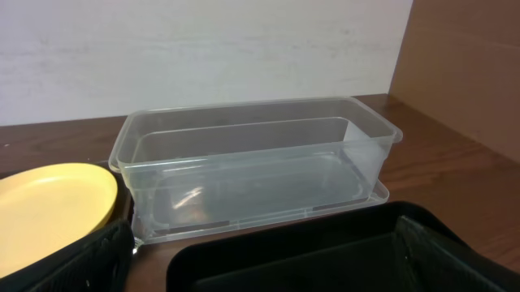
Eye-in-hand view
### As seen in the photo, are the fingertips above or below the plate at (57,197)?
below

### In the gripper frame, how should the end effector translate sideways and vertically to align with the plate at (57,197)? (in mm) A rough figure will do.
261mm to the left, then 132mm down

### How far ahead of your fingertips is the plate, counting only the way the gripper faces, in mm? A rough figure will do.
~205mm

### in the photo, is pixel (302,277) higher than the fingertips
no

